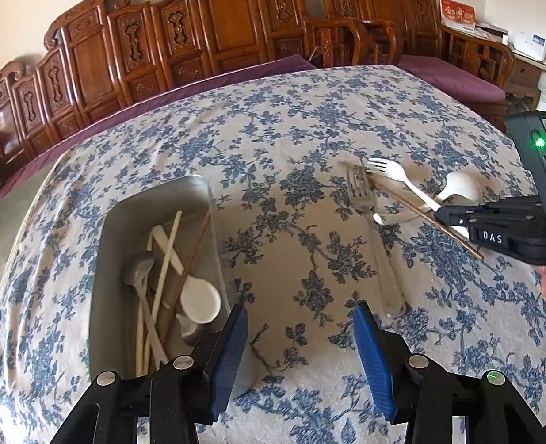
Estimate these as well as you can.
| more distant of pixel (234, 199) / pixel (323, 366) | pixel (234, 199) |
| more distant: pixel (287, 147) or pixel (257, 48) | pixel (257, 48) |
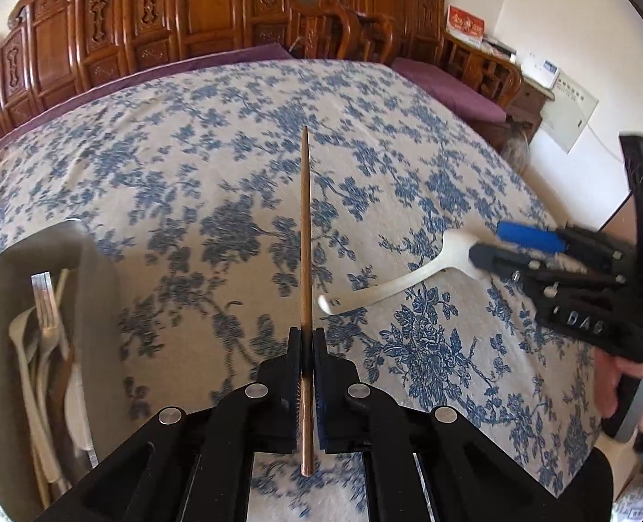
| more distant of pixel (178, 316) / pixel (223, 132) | pixel (223, 132) |
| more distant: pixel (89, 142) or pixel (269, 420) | pixel (89, 142) |
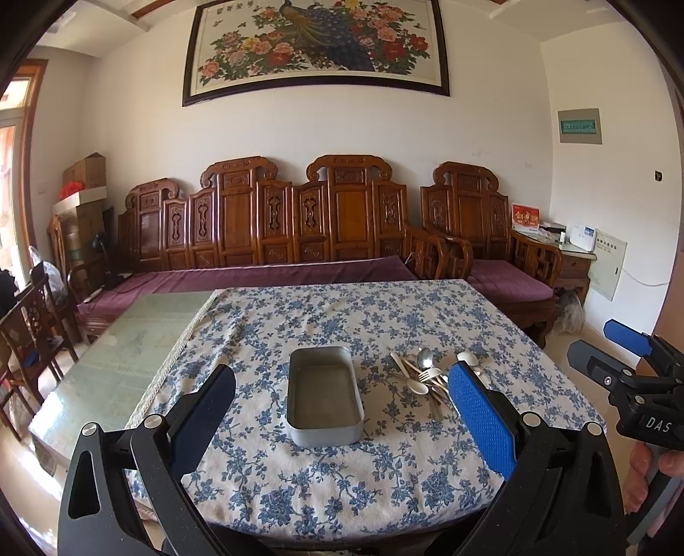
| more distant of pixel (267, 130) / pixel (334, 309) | pixel (267, 130) |
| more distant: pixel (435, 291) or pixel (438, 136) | pixel (438, 136) |
